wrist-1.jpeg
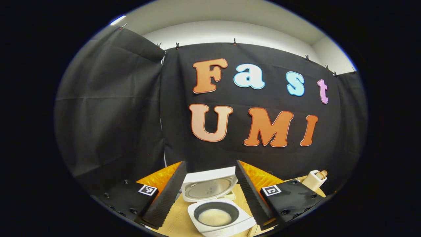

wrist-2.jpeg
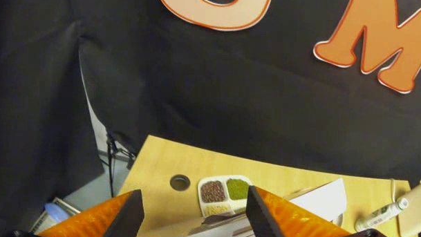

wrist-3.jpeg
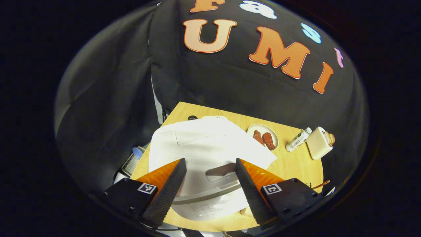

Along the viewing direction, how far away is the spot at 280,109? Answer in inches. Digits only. 25.2
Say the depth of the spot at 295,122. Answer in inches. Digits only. 27.0
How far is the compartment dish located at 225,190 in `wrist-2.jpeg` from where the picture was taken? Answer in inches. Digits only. 21.5
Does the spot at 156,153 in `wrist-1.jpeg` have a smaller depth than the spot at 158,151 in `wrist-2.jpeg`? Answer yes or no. No.
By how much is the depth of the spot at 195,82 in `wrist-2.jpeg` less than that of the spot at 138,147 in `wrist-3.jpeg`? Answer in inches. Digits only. 11.4
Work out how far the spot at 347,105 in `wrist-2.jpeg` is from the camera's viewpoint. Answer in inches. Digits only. 21.7
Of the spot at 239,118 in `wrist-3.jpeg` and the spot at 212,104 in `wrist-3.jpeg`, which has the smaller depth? spot at 239,118 in `wrist-3.jpeg`
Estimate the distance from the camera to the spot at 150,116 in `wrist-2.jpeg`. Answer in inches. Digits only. 31.1
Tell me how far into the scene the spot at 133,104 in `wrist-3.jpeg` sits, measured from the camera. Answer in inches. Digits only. 25.3
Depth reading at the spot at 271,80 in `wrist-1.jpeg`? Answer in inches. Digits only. 25.0
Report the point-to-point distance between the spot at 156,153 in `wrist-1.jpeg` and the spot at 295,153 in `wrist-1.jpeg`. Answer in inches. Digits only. 46.7
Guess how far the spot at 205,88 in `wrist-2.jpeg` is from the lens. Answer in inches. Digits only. 23.9
